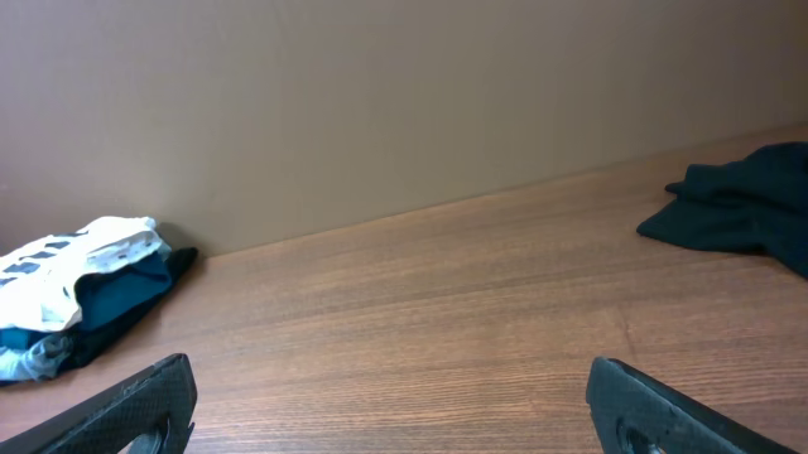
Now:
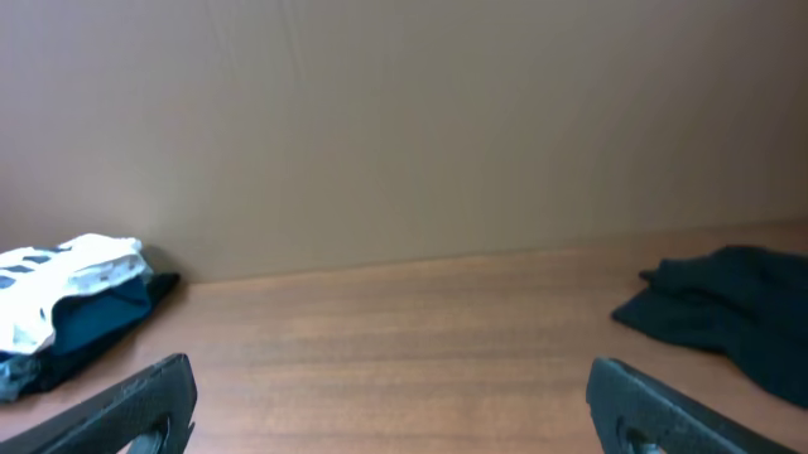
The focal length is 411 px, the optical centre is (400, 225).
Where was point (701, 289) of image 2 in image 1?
[735, 191]
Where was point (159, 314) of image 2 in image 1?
[181, 287]
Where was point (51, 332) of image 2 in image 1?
[76, 309]
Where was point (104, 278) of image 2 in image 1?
[122, 256]
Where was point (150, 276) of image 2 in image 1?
[168, 253]
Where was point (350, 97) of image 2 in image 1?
[339, 38]
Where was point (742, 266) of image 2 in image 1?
[782, 162]
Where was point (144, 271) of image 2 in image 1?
[161, 248]
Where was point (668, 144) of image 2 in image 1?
[688, 43]
